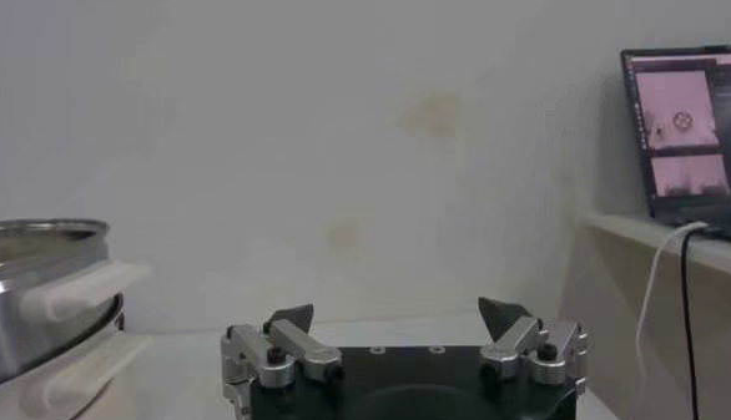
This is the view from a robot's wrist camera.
In the comparison between the surface at <438, 33> and the surface at <286, 379>, the closer to the camera is the surface at <286, 379>.
The surface at <152, 266> is at a depth of 64.2 cm.
The segment joining the surface at <438, 33> and the surface at <364, 46> has a length of 11.4 cm.
The surface at <364, 46> is at a depth of 61.6 cm.
The depth at the surface at <28, 119> is 60.6 cm.
Seen from the camera, the surface at <48, 81> lies at a depth of 59.9 cm.
